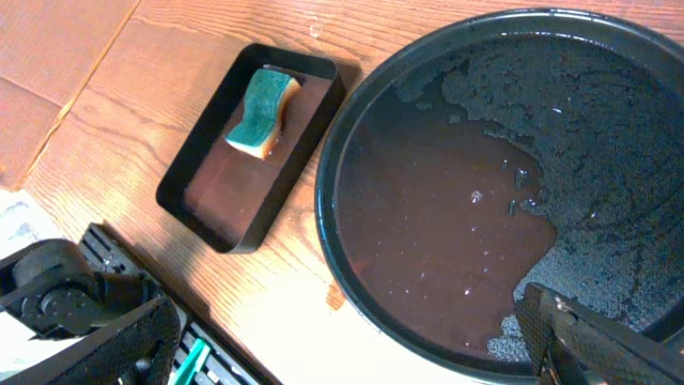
Query: Is the gripper more to the left than the dark-brown rectangular tray at (x=231, y=193) is? Write 1 for yes and 0 for no.
Result: 0
Query: How far past the fingertips, in the pointing direction, is the dark-brown rectangular tray at (x=231, y=193)?
Result: Approximately 357 mm.
